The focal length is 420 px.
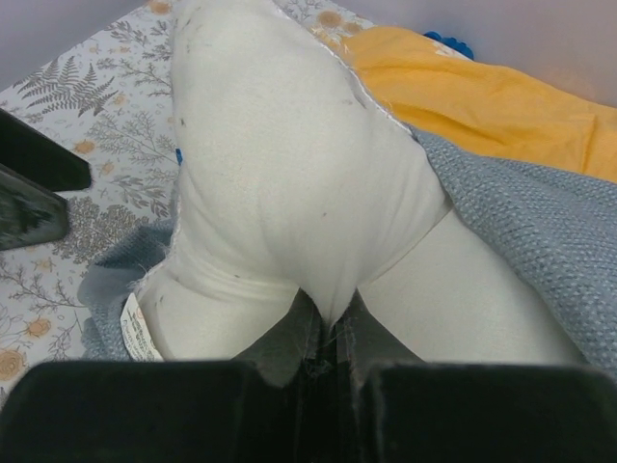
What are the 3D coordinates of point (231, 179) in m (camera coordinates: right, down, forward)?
(-0.025, -0.017, 0.140)

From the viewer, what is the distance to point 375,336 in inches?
3.53

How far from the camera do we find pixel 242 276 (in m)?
0.154

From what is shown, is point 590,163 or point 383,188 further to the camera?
point 590,163

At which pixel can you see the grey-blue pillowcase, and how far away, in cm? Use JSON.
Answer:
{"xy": [593, 281], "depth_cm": 14.5}

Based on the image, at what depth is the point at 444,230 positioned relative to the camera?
0.168 m

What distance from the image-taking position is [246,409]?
3.3 cm

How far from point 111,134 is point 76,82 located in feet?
0.355

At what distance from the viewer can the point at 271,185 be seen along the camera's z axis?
0.135 metres

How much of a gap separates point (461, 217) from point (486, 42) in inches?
20.18

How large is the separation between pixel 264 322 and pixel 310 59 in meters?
0.095

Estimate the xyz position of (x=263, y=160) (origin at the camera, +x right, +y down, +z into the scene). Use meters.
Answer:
(-0.014, -0.023, 0.137)

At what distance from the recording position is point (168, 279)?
18.1cm

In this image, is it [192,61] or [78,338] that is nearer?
[192,61]

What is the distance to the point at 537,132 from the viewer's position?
40.8cm

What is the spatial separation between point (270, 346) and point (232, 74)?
0.329 ft

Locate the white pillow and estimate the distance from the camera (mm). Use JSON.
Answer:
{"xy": [275, 163], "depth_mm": 136}

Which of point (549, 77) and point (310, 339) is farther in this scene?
point (549, 77)

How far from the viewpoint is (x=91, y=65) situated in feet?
1.917
